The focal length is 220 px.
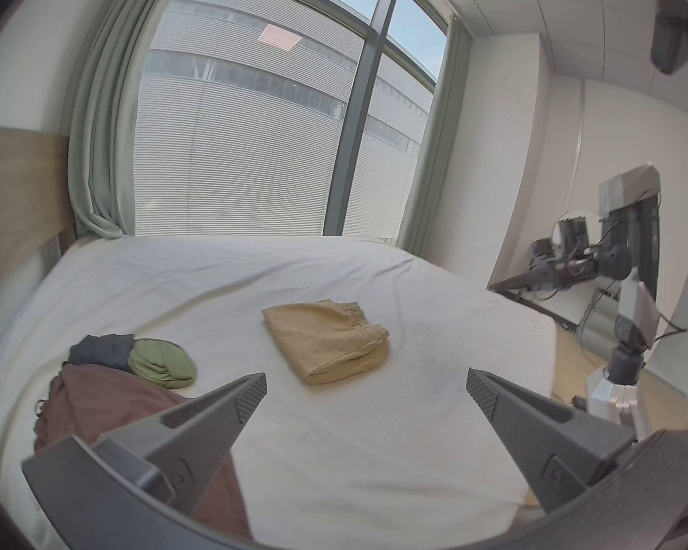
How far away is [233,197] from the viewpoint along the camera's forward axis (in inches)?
46.76

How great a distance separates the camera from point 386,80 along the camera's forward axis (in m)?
1.31

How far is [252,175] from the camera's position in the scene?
1.20 metres

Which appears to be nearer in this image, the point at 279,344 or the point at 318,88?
the point at 279,344

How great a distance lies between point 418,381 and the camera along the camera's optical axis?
0.42 meters

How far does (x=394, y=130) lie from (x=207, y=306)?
183.6 centimetres

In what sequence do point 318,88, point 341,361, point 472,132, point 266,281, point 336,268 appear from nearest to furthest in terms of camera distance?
1. point 341,361
2. point 266,281
3. point 336,268
4. point 318,88
5. point 472,132

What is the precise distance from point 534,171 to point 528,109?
25.70 inches

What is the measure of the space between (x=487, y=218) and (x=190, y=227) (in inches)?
91.48

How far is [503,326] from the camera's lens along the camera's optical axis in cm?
69.1

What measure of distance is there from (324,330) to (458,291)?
2.505 feet

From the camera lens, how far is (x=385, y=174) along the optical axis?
169.7 centimetres

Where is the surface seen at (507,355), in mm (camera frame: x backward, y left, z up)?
(-528, -495, -254)

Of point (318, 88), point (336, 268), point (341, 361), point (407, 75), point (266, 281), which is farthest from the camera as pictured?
point (407, 75)

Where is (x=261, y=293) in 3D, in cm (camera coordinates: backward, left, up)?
(-63.6, 25.2, -5.7)

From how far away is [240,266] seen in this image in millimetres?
773

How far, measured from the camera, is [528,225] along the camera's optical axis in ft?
6.22

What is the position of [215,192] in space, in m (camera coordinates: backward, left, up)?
(-1.112, 0.759, 0.473)

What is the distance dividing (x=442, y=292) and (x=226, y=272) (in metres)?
0.89

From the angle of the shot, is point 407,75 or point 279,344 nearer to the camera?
point 279,344

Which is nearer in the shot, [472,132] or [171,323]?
[171,323]

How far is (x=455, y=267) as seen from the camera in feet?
6.54

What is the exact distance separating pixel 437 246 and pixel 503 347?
169.4 centimetres
